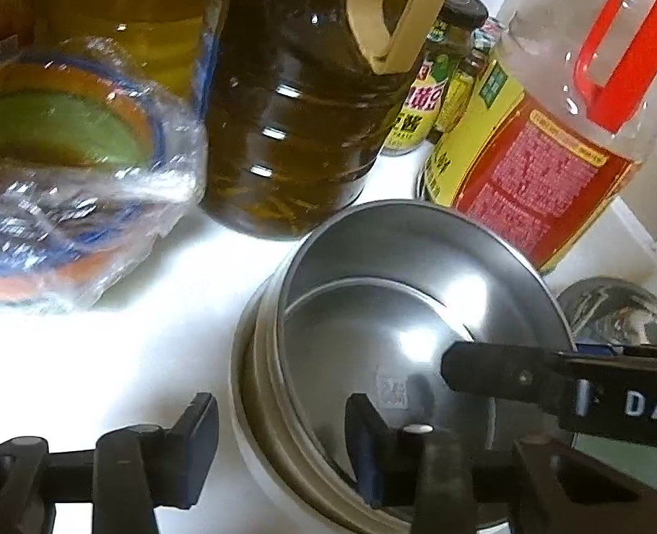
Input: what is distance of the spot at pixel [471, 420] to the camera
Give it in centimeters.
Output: Maybe 18.9 cm.
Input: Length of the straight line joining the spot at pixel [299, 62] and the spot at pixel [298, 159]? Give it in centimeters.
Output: Best guess: 5.2 cm.
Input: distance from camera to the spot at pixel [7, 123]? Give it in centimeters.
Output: Depth: 23.3 cm.
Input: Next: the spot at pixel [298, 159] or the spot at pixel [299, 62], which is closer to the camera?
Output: It's the spot at pixel [299, 62].
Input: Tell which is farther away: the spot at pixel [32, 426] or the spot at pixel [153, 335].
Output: the spot at pixel [153, 335]
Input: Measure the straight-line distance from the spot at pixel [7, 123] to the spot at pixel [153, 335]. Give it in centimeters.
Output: Roughly 13.5 cm.
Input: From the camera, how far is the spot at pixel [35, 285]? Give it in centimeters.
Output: It's about 17.4 cm away.
